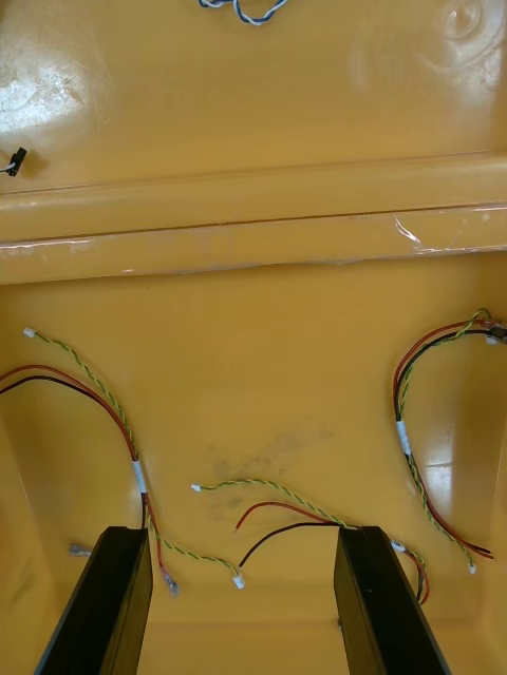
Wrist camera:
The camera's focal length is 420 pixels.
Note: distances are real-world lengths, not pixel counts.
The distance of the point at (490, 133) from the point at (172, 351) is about 190mm.
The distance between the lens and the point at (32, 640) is 270mm.
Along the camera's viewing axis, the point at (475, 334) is 223mm out.
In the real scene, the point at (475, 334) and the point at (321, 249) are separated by 126mm, point to point.
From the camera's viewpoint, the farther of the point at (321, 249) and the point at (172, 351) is the point at (172, 351).
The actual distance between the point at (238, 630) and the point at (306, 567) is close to 77mm.
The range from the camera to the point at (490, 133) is 191mm.
